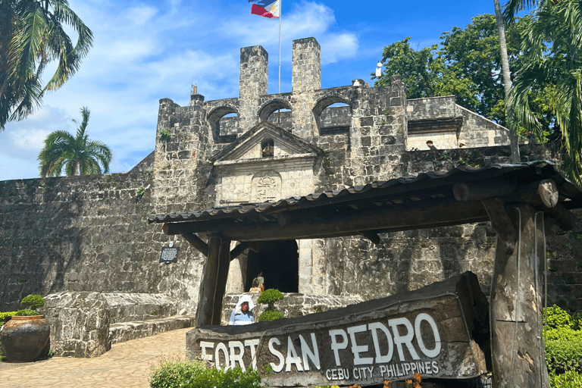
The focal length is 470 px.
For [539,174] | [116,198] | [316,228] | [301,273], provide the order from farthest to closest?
[116,198] → [301,273] → [316,228] → [539,174]

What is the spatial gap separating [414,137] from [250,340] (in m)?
14.1

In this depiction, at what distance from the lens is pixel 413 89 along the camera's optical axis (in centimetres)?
2400

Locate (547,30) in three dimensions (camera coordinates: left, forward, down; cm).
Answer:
(-522, 952, -332)

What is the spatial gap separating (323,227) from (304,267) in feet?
20.3

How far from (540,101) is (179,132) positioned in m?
11.9

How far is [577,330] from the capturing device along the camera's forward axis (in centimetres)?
901

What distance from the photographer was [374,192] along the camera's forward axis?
16.9ft

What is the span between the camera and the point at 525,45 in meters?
10.0

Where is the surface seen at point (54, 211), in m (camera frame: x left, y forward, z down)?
(7.82, 15.46, 0.59)

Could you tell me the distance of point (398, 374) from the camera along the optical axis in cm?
492

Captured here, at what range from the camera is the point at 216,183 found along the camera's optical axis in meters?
13.6

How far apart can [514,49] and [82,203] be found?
19460 mm

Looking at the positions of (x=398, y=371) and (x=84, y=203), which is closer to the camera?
(x=398, y=371)

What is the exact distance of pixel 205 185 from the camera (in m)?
13.7

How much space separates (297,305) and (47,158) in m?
18.1

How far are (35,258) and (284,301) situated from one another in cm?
966

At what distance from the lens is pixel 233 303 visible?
1059 centimetres

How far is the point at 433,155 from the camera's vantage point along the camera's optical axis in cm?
1174

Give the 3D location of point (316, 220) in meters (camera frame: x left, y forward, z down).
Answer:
(-0.33, 6.13, 0.34)

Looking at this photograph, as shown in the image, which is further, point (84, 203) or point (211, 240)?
point (84, 203)

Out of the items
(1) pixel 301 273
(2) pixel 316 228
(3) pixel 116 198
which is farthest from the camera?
(3) pixel 116 198

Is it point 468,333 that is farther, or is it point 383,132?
point 383,132
